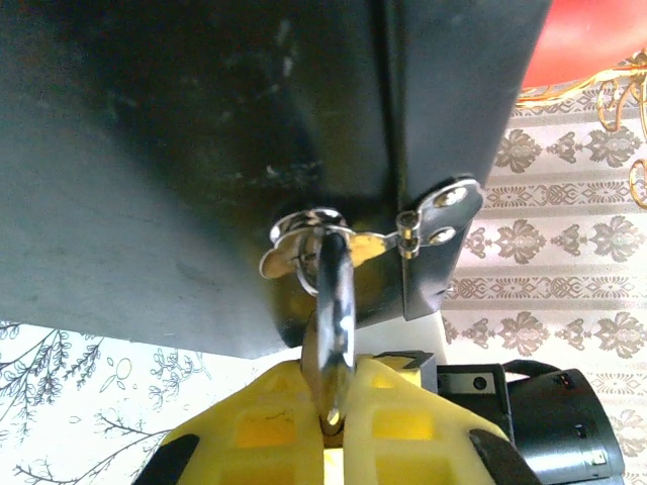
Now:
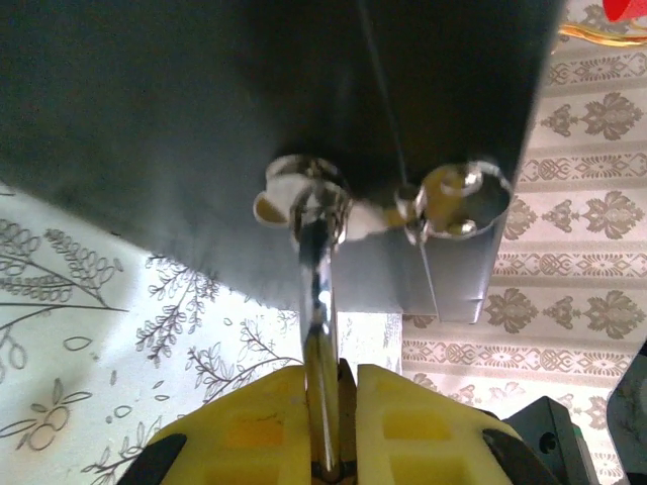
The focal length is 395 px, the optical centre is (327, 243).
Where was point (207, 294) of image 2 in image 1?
[43, 400]
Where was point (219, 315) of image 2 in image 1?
[62, 416]
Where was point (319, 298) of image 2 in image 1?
moved
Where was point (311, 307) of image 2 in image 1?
moved
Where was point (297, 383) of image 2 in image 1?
on the gripper
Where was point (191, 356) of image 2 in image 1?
[16, 472]
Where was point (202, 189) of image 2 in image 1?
moved
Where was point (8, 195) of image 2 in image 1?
out of view
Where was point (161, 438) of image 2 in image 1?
on the gripper
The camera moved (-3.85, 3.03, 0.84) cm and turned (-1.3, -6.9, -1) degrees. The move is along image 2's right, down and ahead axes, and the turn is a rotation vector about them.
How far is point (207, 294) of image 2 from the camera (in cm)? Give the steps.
Match in image 1: (43, 400)
Lens distortion: small
With the camera's turn undone = (43, 400) rotated by (1.3, 6.9, 1) degrees = (109, 374)
Parallax in x = 109 - 207 = -98 px
Pixels from centre = 109 - 327 = -218 px
Depth = (focal length * move right - pixels from centre * move ahead) / parallax = (395 * (-3.85) - (-218) * 0.84) / (-98) = (-1520.75 - (-183.12)) / (-98) = -1337.63 / (-98) = 13.6 cm
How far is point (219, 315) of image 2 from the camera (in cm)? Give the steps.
Match in image 1: (62, 416)
Lens distortion: small
With the camera's turn undone = (62, 416) rotated by (1.3, 6.9, 1) degrees = (125, 390)
Parallax in x = 125 - 219 = -94 px
Pixels from centre = 125 - 327 = -202 px
Depth = (focal length * move right - pixels from centre * move ahead) / parallax = (395 * (-3.85) - (-202) * 0.84) / (-94) = (-1520.75 - (-169.68)) / (-94) = -1351.07 / (-94) = 14.4 cm
